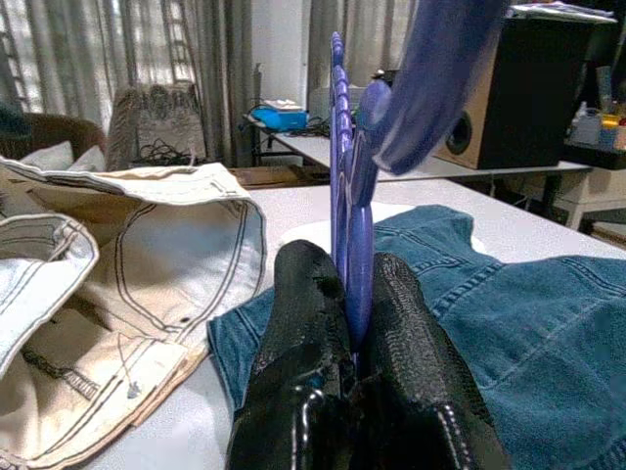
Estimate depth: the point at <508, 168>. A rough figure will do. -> 38 inches
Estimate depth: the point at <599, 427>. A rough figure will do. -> 7 inches
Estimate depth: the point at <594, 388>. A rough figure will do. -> 8 inches
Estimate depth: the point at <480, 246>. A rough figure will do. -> 19 inches
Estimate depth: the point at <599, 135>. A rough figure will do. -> 42 inches
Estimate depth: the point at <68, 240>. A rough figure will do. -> 11 inches
